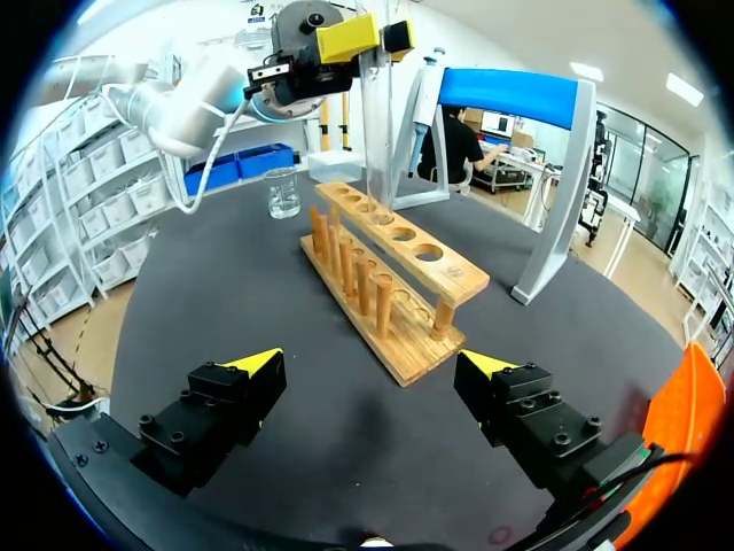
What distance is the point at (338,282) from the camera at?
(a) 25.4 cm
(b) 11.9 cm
(a) 25.4 cm
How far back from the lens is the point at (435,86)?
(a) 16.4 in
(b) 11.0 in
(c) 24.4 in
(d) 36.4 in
(b) 11.0 in
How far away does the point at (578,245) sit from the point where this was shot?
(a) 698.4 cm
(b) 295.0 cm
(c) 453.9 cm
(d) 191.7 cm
(d) 191.7 cm
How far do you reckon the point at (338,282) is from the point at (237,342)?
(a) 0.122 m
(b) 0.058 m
(a) 0.122 m
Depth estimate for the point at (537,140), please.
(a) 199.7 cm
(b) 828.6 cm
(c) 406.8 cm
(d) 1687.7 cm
(c) 406.8 cm
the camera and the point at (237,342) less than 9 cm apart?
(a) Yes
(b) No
(b) No
